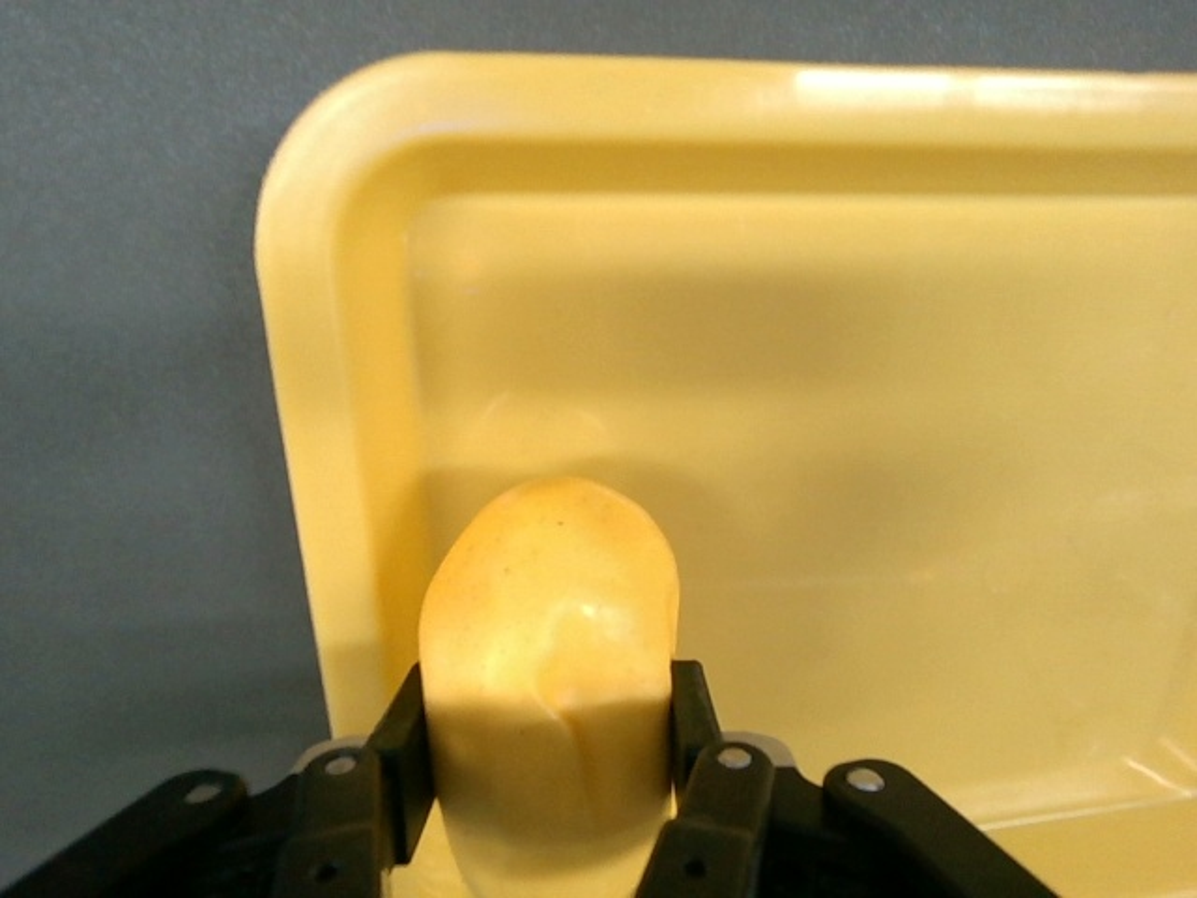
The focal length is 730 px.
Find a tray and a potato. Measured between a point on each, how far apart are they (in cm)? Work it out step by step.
Tray: at (863, 318), depth ~ 18.6 cm
Potato: at (550, 603), depth ~ 13.0 cm
Difference across the image ~ 9.8 cm
Depth difference = 18.6 - 13.0 = 5.6 cm
Total distance = sqrt(difference across the image**2 + depth difference**2) = sqrt(9.8**2 + 5.6**2) = 11.3 cm
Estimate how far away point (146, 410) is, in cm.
16.7
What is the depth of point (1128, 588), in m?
0.232
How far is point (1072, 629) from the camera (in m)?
0.234
